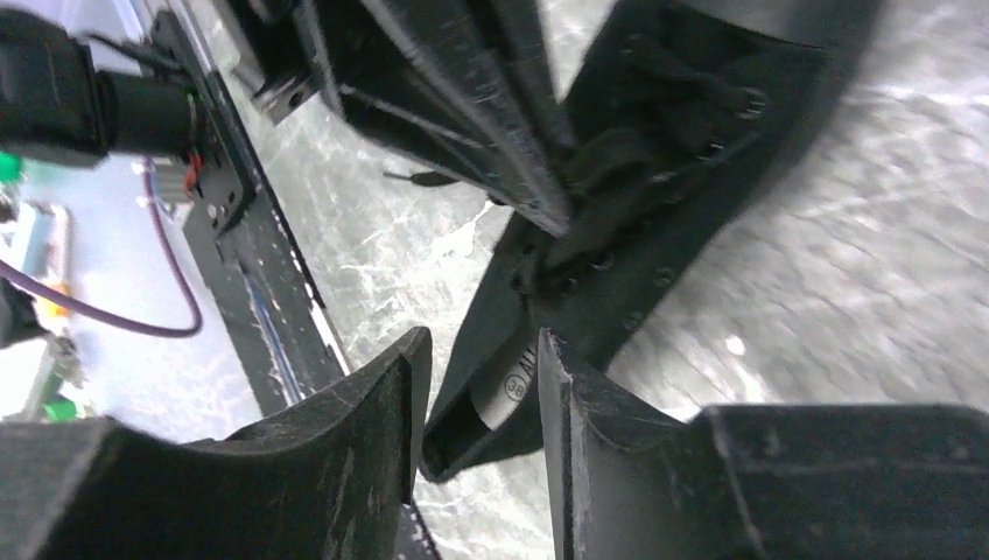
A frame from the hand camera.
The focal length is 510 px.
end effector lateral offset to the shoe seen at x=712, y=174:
7 cm to the right
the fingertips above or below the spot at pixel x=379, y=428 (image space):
above
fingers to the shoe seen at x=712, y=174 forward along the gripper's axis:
5 cm
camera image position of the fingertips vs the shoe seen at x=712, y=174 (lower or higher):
lower
